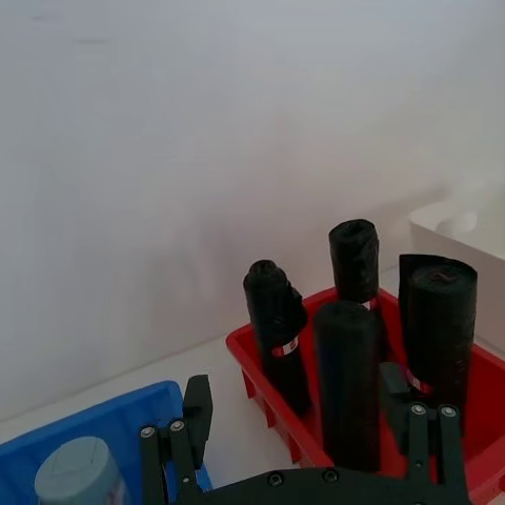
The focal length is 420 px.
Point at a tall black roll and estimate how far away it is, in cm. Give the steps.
Location: (438, 286)
Endpoints: (403, 331), (472, 334)
Size in the image = sqrt((472 - 403)**2 + (334 - 331)**2) = 69 px
Actual size ~ 4.8 cm
Distance from the camera = focal length * actual size / size in the image = 420 * 4.8 / 69 = 29.2 cm
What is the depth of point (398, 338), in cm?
42.8
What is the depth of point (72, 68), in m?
0.37
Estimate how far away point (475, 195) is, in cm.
56.1
